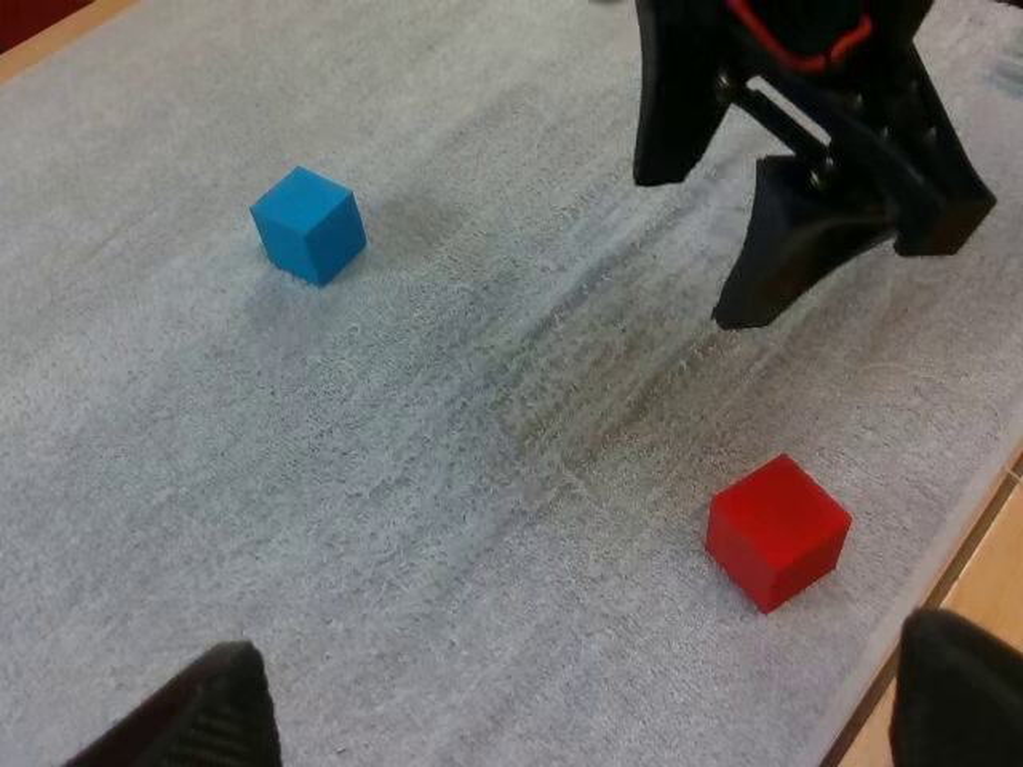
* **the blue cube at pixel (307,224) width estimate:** 56mm
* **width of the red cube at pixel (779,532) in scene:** 54mm
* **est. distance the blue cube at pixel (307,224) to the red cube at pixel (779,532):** 285mm
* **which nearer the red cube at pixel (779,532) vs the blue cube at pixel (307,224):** The red cube
